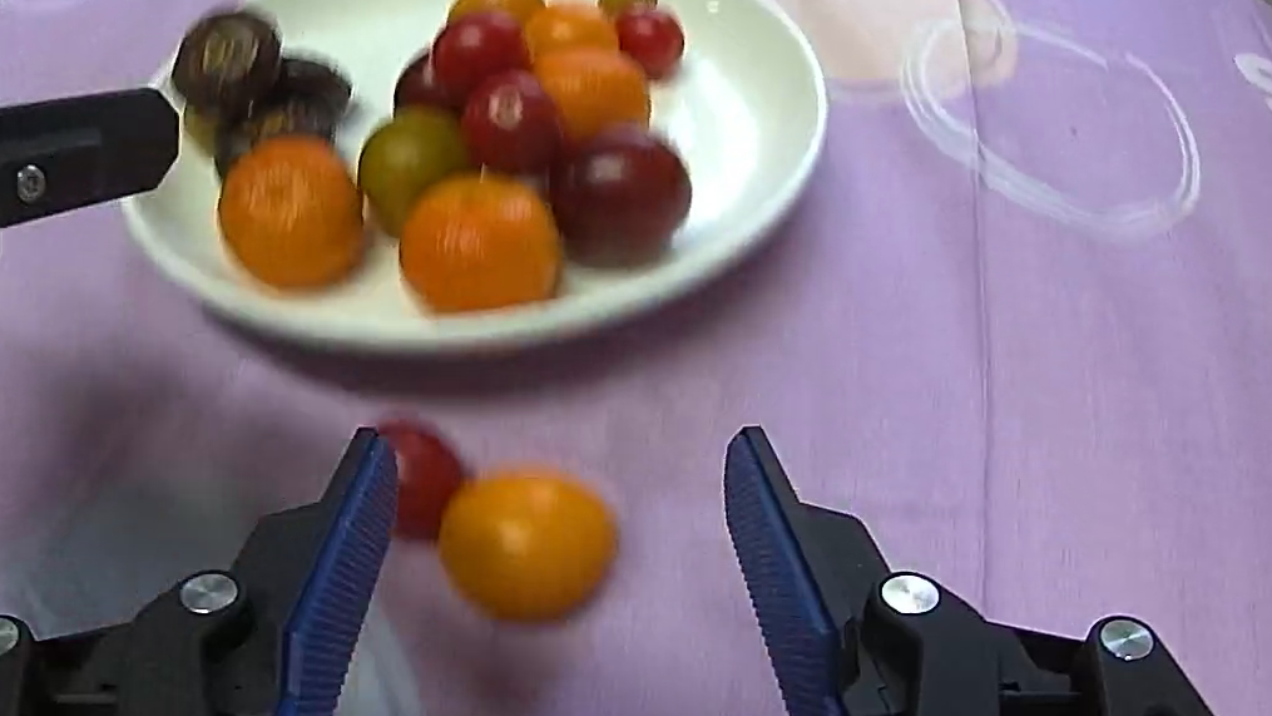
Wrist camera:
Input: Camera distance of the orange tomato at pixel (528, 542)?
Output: The camera is 151 millimetres from the orange tomato at pixel (528, 542).
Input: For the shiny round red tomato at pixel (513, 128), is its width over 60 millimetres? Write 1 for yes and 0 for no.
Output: 0
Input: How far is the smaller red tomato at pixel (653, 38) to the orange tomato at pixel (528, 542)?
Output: Approximately 206 millimetres.
